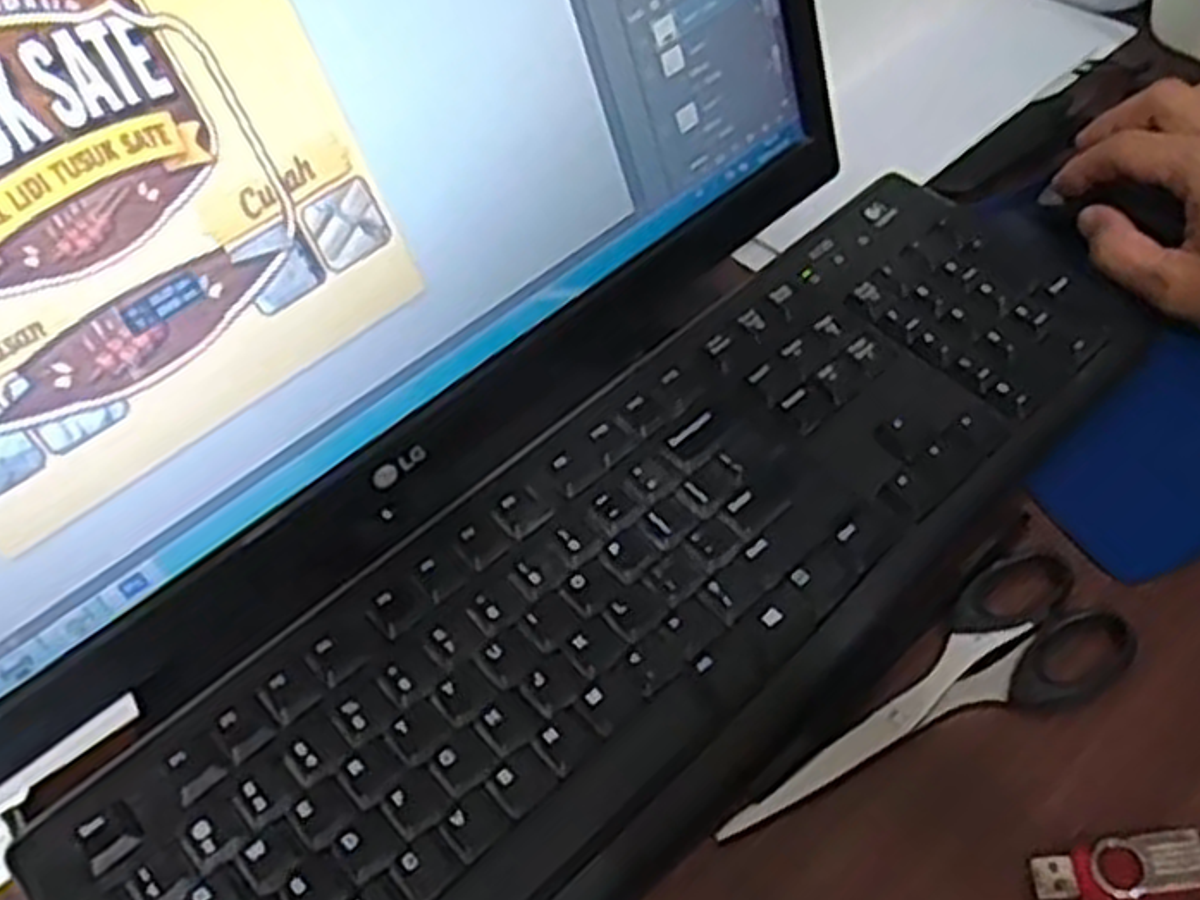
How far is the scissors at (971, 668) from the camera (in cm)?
40.1
